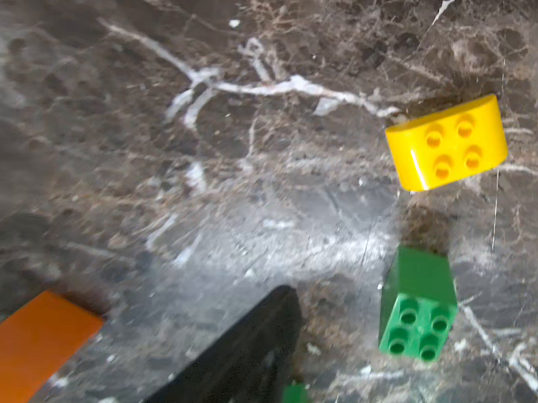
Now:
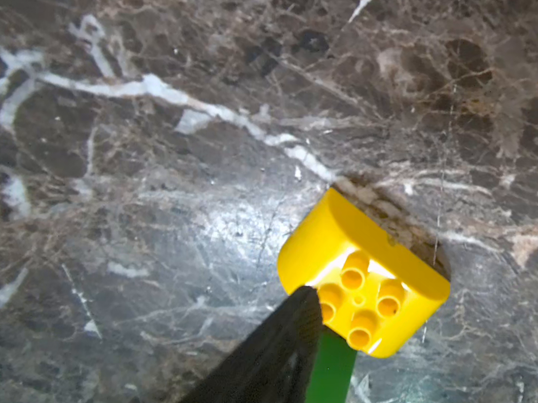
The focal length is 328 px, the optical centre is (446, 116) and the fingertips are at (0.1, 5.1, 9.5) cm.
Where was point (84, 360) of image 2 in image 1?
[244, 301]
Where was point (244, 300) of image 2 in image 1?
[364, 235]
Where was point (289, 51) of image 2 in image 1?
[392, 48]
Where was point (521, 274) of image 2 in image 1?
out of view
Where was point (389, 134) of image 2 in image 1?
[462, 99]
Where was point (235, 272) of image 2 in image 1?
[357, 215]
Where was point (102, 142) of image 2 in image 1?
[260, 129]
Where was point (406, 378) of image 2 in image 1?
[481, 279]
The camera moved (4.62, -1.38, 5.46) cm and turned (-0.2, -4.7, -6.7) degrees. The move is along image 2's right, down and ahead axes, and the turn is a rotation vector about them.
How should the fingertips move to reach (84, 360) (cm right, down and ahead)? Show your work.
In image 1: (244, 301)
Lens distortion: small
Corrected for the turn = (244, 301) rotated by (0.2, 4.7, 6.7) degrees = (261, 269)
Shift in x = 261 - 84 = 177 px
Pixels from centre = 261 - 446 = -185 px
Depth = (focal length × move right - pixels from centre × move ahead) / shift = (328 × 4.62 - (-185) × 5.46) / 177 = (1515.36 - (-1010.1)) / 177 = 2525.46 / 177 = 14.3 cm
Right of the camera ≈ -15.8 cm
Down from the camera ≈ 10.0 cm
From the fingertips = (right, down, depth) - fingertips = (-15.8, 10.0, 14.3) - (0.1, 5.1, 9.5) = (-15.9, 4.9, 4.8) cm
Between the fingers? no
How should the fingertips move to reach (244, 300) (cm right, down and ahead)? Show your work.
In image 1: (364, 235)
Lens distortion: small
Corrected for the turn = (364, 235) rotated by (0.2, 4.7, 6.7) degrees = (379, 223)
Shift in x = 379 - 244 = 135 px
Pixels from centre = 379 - 446 = -67 px
Depth = (focal length × move right - pixels from centre × move ahead) / shift = (328 × 4.62 - (-67) × 5.46) / 135 = (1515.36 - (-365.82)) / 135 = 1881.18 / 135 = 13.9 cm
Right of the camera ≈ -8.6 cm
Down from the camera ≈ 7.2 cm
From the fingertips = (right, down, depth) - fingertips = (-8.6, 7.2, 13.9) - (0.1, 5.1, 9.5) = (-8.7, 2.1, 4.4) cm
Between the fingers? no
